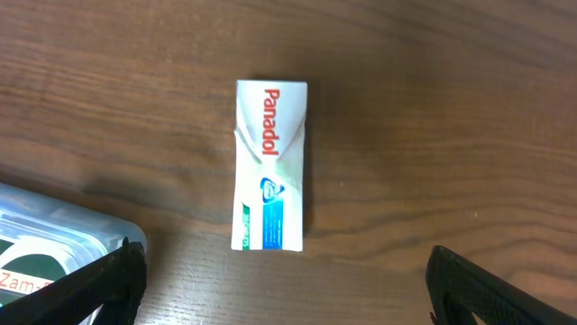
width of the white Panadol box (centimetres): 4.6
the white Panadol box length estimate (centimetres): 11.8
